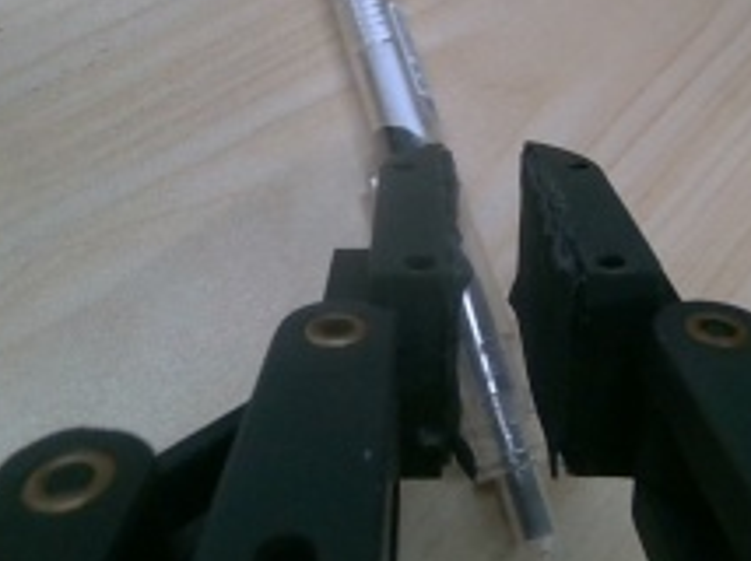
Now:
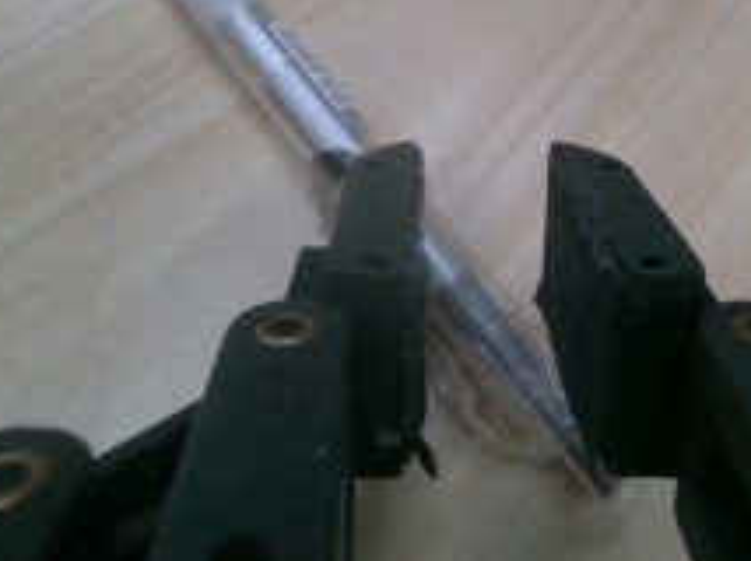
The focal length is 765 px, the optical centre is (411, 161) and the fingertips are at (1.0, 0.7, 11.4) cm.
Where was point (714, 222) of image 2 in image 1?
out of view
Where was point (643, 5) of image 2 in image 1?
out of view
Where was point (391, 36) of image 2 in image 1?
[528, 24]
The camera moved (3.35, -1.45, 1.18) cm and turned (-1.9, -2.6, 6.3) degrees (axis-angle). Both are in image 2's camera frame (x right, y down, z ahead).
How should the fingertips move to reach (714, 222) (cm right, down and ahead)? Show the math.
Match in image 1: out of view, so can't triangulate
Depth ≈ 13.6 cm
Right of the camera = (x − centre x) × depth ÷ focal length = (714 − 411) × 13.6 ÷ 765 = 5.4 cm
Down from the camera = (y − centre y) × depth ÷ focal length = (222 − 161) × 13.6 ÷ 765 = 1.1 cm
From the fingertips = (right, down, depth) − fingertips = (5.4, 1.1, 13.6) − (1.0, 0.7, 11.4) = (4.4, 0.4, 2.2) cm
Between the fingers? no
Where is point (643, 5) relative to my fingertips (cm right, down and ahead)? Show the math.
Match in image 1: out of view, so can't triangulate
Depth ≈ 15.9 cm
Right of the camera = (x − centre x) × depth ÷ focal length = (643 − 411) × 15.9 ÷ 765 = 4.8 cm
Down from the camera = (y − centre y) × depth ÷ focal length = (5 − 161) × 15.9 ÷ 765 = -3.2 cm
From the fingertips = (right, down, depth) − fingertips = (4.8, -3.2, 15.9) − (1.0, 0.7, 11.4) = (3.8, -3.9, 4.5) cm
Between the fingers? no
